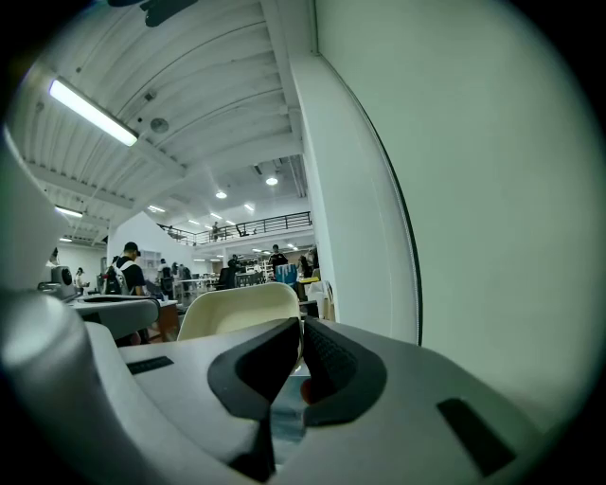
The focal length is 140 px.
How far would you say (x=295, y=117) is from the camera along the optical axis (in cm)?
136.2

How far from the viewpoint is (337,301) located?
1.159ft

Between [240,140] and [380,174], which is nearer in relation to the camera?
[380,174]

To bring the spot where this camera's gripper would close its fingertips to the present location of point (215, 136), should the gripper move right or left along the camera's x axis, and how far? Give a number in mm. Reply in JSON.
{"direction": "left", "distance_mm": 1179}

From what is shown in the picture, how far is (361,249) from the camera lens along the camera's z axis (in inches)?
14.37

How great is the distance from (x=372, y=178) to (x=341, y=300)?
36.8cm

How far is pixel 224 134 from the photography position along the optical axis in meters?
1.497

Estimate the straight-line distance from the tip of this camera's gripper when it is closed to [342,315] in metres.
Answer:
0.298

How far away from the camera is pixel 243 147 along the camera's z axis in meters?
1.753

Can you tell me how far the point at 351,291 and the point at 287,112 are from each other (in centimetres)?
175.8

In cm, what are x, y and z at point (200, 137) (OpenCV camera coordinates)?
(-138.5, -142.6, 140.3)

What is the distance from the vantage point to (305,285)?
2646mm

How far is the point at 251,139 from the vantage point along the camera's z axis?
1704 millimetres

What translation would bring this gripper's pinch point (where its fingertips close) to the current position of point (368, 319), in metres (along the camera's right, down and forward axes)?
(0.185, 0.153, 0.232)

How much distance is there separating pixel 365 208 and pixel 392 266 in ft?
0.580

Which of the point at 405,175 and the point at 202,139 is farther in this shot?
the point at 202,139

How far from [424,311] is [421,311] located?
0.036ft

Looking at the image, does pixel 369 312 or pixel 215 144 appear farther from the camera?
pixel 215 144

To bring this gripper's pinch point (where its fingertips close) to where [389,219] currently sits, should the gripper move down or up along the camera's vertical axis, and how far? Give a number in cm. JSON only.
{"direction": "up", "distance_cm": 12.2}

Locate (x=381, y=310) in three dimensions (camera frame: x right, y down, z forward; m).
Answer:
(0.212, 0.181, 0.338)

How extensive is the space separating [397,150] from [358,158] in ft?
0.400

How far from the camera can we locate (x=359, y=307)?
0.345 m

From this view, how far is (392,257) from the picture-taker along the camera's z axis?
0.353 metres

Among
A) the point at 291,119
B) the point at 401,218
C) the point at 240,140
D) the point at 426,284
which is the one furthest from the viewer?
the point at 240,140

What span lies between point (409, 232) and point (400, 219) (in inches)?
1.86

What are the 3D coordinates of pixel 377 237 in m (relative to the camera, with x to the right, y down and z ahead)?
(0.204, -0.017, 0.365)

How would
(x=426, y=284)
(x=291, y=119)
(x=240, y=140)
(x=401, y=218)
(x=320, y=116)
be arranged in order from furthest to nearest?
(x=240, y=140)
(x=291, y=119)
(x=320, y=116)
(x=401, y=218)
(x=426, y=284)
